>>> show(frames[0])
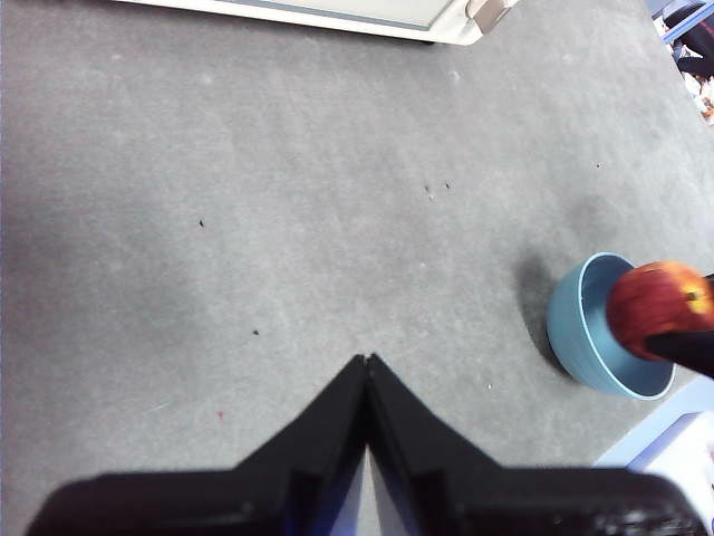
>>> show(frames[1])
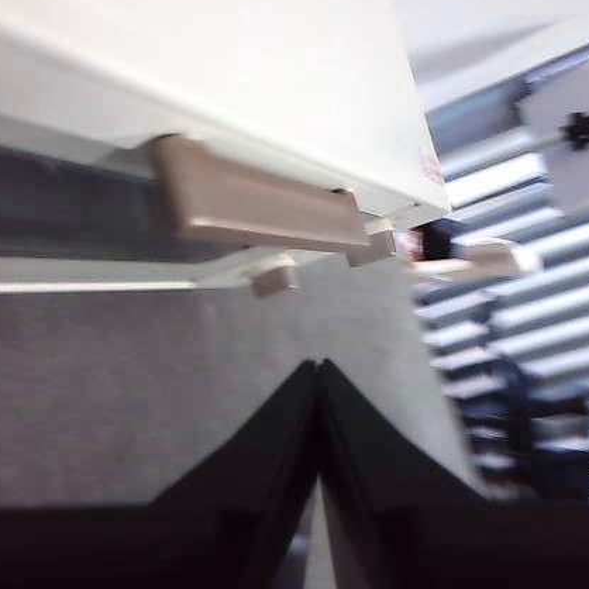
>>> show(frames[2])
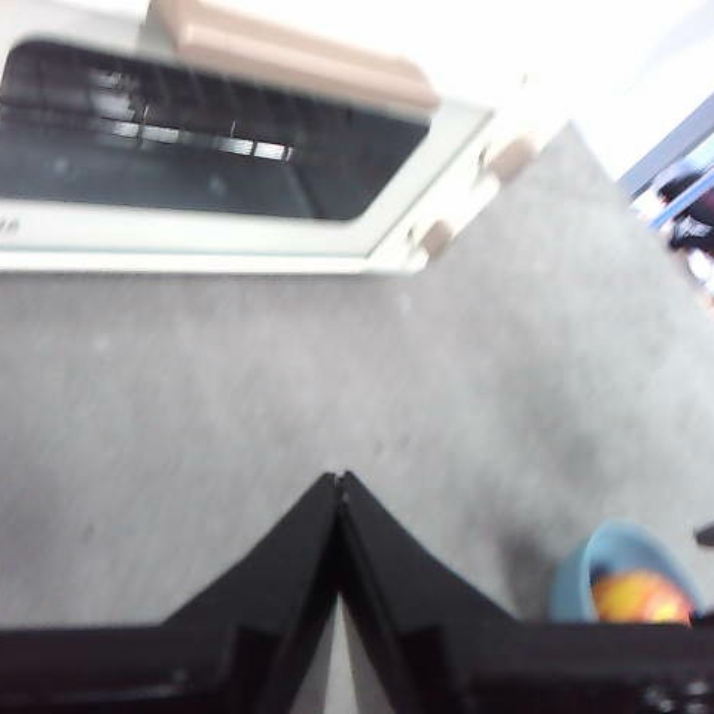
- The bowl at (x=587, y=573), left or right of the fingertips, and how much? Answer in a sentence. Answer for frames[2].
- I need to move sideways to line up with the bowl at (x=587, y=573), and the move is 0.149 m to the right.
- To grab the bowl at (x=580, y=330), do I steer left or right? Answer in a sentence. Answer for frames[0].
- For alignment with the bowl at (x=580, y=330), the direction of travel is right.
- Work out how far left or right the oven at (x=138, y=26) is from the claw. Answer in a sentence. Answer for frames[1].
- Compared with the fingertips, the oven at (x=138, y=26) sits off to the side by 0.041 m to the left.
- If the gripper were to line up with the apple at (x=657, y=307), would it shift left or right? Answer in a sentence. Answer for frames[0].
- The side of the gripper that the apple at (x=657, y=307) is on is the right.
